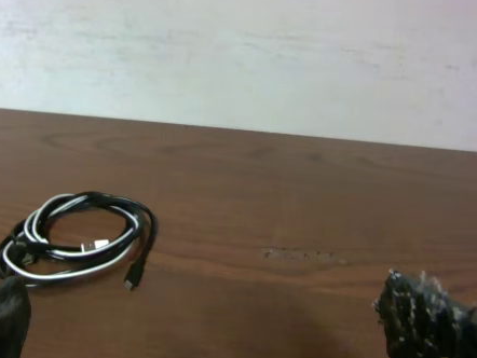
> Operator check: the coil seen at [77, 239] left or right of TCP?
left
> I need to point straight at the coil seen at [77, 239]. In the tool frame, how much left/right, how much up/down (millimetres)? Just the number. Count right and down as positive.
-124, 125
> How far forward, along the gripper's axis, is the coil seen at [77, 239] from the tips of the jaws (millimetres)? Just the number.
229
